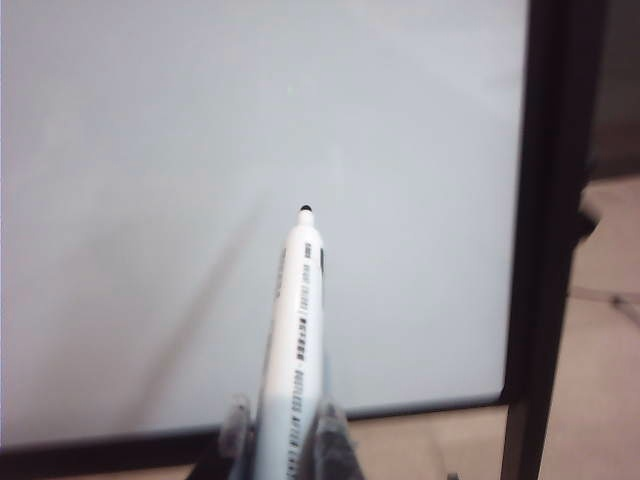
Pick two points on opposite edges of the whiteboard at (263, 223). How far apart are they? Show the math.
Real size: about 34.8 cm
Edge pixels: (6, 223), (514, 223)
Size in the image = 514 - 6 = 508 px
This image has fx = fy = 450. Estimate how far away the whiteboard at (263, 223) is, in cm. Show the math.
Depth = focal length * real size / size in the image = 450 * 34.8 / 508 = 30.8 cm
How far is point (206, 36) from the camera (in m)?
0.26
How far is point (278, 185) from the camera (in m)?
0.30
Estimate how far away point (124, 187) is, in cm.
30.0
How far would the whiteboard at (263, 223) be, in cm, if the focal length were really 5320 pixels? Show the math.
Depth = focal length * real size / size in the image = 5320 * 34.8 / 508 = 364.4 cm
